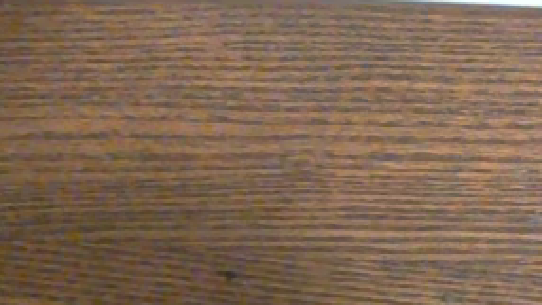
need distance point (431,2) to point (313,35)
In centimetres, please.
Roughly 2.7 cm in a straight line.
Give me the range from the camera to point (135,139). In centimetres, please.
It's roughly 12.6 cm from the lens.
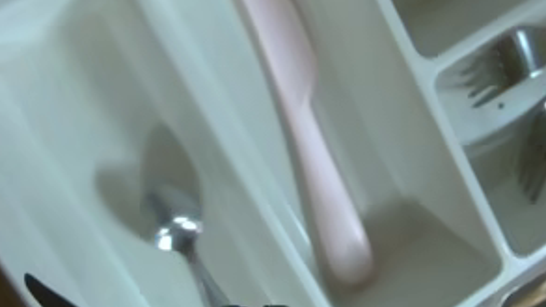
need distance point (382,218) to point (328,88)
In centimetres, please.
Roughly 7.1 cm in a straight line.
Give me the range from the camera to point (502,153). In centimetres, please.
It's roughly 31.1 cm from the lens.
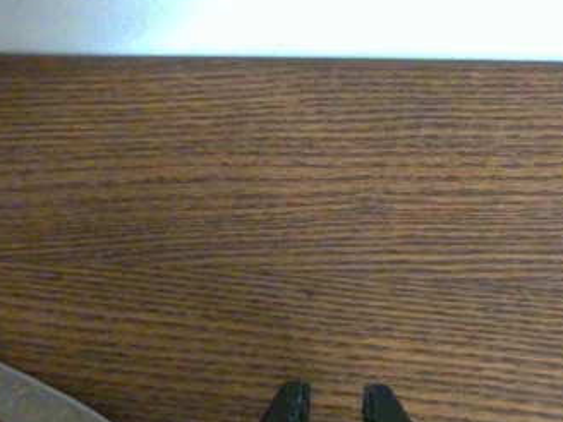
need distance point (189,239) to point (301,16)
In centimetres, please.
Roughly 6.3 cm in a straight line.
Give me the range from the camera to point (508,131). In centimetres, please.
It's roughly 13.5 cm from the lens.
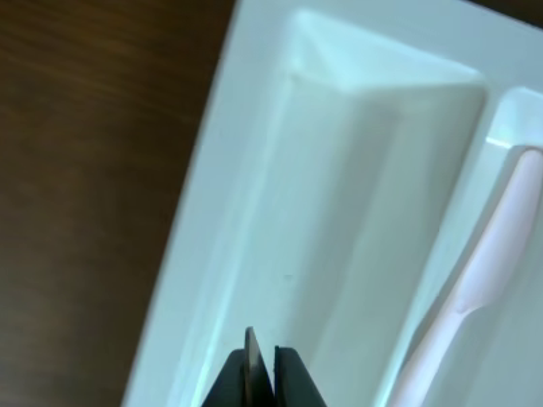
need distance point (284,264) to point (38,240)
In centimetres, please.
Roughly 11.3 cm in a straight line.
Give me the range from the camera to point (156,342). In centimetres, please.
It's roughly 15.7 cm from the lens.
